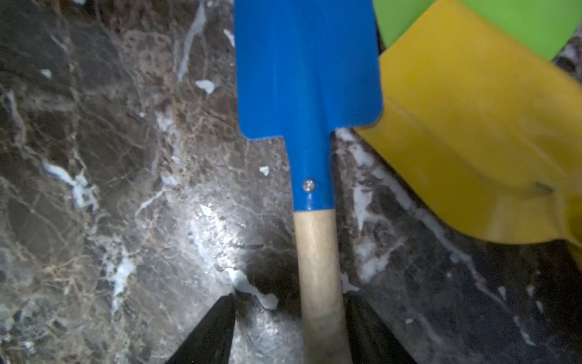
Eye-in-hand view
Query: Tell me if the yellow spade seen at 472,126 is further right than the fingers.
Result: Yep.
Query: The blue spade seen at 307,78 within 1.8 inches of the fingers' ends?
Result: Nope.
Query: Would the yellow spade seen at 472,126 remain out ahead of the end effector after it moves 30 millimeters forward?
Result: Nope.
